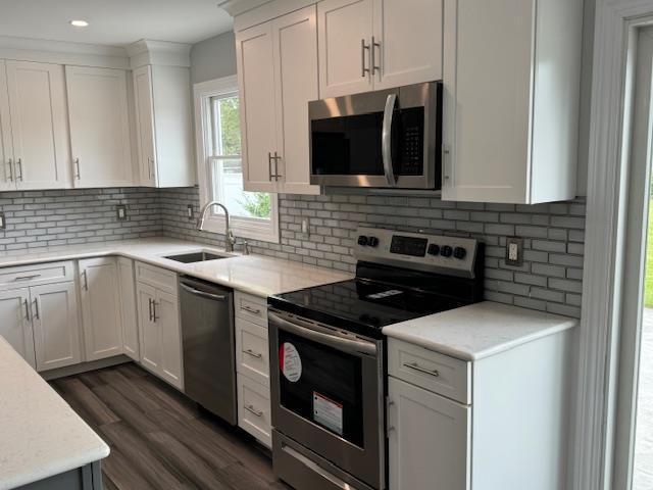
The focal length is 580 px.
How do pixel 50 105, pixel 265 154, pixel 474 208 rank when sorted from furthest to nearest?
1. pixel 50 105
2. pixel 265 154
3. pixel 474 208

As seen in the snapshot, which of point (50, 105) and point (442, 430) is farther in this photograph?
point (50, 105)

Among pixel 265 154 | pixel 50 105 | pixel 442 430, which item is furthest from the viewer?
pixel 50 105

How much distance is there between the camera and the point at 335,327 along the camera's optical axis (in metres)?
2.33

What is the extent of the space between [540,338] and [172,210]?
3733 mm

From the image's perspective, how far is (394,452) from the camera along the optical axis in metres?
2.18

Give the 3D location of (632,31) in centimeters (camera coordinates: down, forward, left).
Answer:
(-73, 198, -104)

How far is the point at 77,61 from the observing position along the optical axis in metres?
4.42

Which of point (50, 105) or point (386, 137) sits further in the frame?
point (50, 105)

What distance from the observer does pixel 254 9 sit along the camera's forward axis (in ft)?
10.5

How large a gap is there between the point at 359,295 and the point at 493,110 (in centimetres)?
104

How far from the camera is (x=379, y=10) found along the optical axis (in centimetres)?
242

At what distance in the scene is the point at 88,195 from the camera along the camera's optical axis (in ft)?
16.0

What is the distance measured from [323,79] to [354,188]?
0.56 metres

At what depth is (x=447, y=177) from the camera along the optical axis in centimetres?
224

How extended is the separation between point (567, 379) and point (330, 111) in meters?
1.52

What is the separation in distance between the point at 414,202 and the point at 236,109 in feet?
6.52

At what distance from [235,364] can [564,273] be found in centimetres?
177

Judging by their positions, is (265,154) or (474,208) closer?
(474,208)

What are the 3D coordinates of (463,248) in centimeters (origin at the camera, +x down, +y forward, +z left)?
(2, 249, -59)

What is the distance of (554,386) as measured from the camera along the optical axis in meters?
2.20

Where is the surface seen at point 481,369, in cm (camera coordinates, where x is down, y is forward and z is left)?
(41, 191, -51)

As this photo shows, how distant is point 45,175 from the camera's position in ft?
14.4
